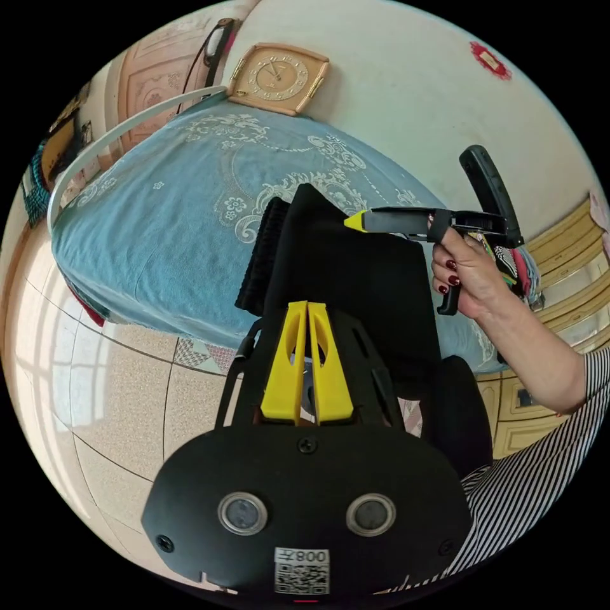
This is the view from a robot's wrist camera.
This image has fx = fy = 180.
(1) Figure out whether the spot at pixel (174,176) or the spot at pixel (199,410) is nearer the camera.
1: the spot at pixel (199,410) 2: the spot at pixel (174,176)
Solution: 2
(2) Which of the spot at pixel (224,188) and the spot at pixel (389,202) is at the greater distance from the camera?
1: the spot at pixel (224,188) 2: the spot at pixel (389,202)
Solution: 2
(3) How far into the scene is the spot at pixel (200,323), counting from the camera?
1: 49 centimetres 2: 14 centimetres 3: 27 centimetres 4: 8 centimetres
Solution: 3
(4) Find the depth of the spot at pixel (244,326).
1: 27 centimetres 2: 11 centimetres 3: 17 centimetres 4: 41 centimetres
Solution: 1
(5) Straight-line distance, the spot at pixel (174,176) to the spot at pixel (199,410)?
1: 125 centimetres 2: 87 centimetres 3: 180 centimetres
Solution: 2
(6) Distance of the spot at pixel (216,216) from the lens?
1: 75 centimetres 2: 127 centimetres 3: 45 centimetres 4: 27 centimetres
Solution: 4
